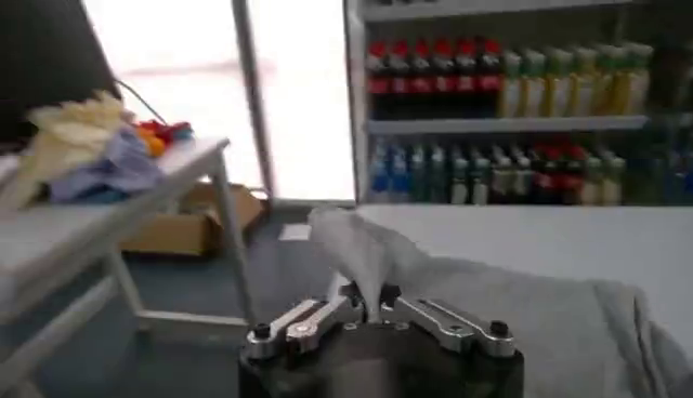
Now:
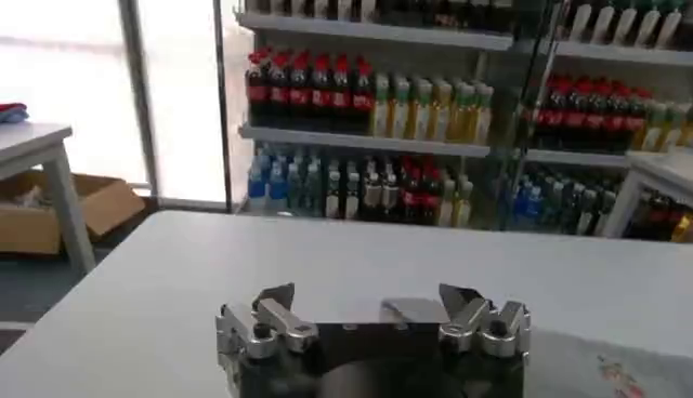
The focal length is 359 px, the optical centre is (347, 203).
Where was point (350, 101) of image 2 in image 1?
[476, 83]
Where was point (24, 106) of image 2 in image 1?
[188, 123]
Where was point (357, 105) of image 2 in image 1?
[486, 86]
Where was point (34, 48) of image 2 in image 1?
[168, 76]
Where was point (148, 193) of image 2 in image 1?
[265, 195]
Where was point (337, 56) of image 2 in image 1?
[457, 39]
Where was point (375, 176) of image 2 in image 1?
[505, 161]
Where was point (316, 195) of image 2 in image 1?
[441, 185]
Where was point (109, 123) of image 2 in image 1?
[229, 135]
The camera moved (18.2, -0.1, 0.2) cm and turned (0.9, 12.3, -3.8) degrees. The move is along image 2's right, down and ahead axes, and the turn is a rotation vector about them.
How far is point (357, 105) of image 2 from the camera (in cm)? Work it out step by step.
In image 1: (486, 86)
Lens distortion: small
Without the rotation = (486, 86) rotated by (-0.9, -12.3, 3.8) degrees = (409, 105)
Disparity in x = 409 - 357 = 52 px
Pixels from centre = 409 - 347 = 62 px
Depth = (focal length * move right - pixels from centre * move ahead) / disparity = (359 * 18.2 - 62 * 0.2) / 52 = (6533.8 - 12.4) / 52 = 6521.4 / 52 = 125.4 cm
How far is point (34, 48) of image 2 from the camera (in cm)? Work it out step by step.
In image 1: (168, 76)
Lens distortion: small
Without the rotation = (168, 76) rotated by (-0.9, -12.3, 3.8) degrees = (71, 49)
Disparity in x = 71 - 34 = 37 px
Pixels from centre = 71 - 347 = -276 px
Depth = (focal length * move right - pixels from centre * move ahead) / disparity = (359 * 18.2 - (-276) * 0.2) / 37 = (6533.8 - (-55.2)) / 37 = 6589 / 37 = 178.1 cm
